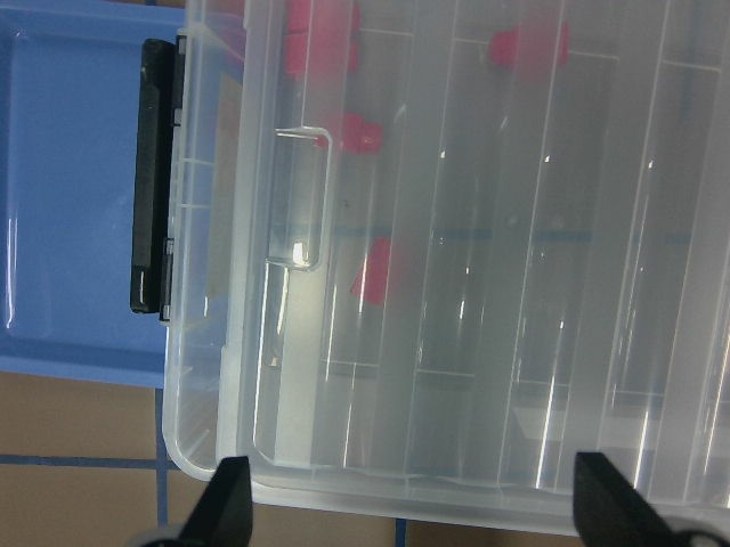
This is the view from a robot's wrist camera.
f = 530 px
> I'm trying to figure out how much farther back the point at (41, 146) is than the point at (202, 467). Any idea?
17.6 centimeters
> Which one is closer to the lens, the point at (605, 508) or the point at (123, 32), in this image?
the point at (605, 508)
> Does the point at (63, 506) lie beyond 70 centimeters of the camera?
no
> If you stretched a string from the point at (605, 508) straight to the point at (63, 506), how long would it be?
56.5 centimeters
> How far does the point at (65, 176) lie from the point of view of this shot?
48.4 centimeters
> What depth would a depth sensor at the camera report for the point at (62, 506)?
52.5 centimeters
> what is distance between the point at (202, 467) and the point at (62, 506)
32.7 centimeters
